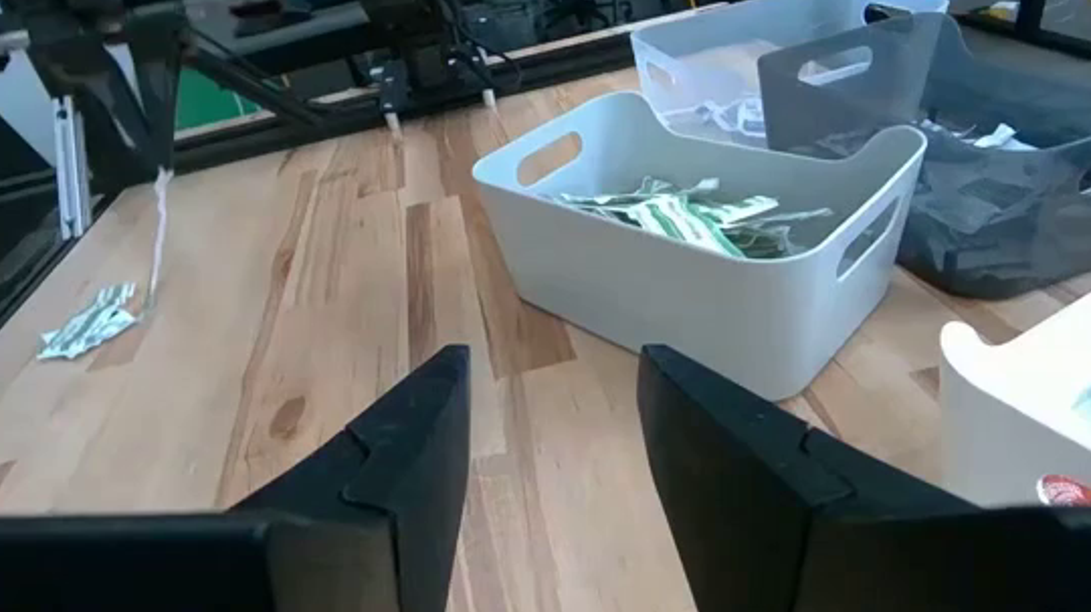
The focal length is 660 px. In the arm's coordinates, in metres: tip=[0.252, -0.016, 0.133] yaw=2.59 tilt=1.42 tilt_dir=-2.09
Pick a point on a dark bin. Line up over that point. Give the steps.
Dark bin: at (1021, 219)
Going straight down, the gripper lands: below the picture
Error right in the picture ~ 0.218 m
Error up in the picture ~ 0.193 m
Picture right, in the arm's axes = (cos(yaw), sin(yaw)) = (cos(2.59), sin(2.59)) = (-0.852, 0.524)
Picture up, in the arm's axes = (-sin(yaw), cos(yaw)) = (-0.524, -0.852)
Move = error right * picture right + error up * picture up = 0.218 * (-0.852, 0.524) + 0.193 * (-0.524, -0.852) = (-0.287, -0.050) m
Target = tip + move = (0.252, -0.016) + (-0.287, -0.050) = (-0.035, -0.066) m
Length of the move = sqrt((-0.287)**2 + (-0.050)**2) = 0.291 m
Lined up before the move (within 0.02 m)? 0.291 >= 0.02, so no
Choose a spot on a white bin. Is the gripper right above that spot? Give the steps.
White bin: at (760, 318)
Going straight down, the gripper lands: below the picture
Error right in the picture ~ 0.075 m
Error up in the picture ~ 0.130 m
Picture right, in the arm's axes = (cos(yaw), sin(yaw)) = (cos(2.59), sin(2.59)) = (-0.852, 0.524)
Picture up, in the arm's axes = (-sin(yaw), cos(yaw)) = (-0.524, -0.852)
Move = error right * picture right + error up * picture up = 0.075 * (-0.852, 0.524) + 0.130 * (-0.524, -0.852) = (-0.132, -0.071) m
Target = tip + move = (0.252, -0.016) + (-0.132, -0.071) = (0.120, -0.087) m
Length of the move = sqrt((-0.132)**2 + (-0.071)**2) = 0.150 m
Lined up (within 0.02 m)? 0.150 >= 0.02, so no
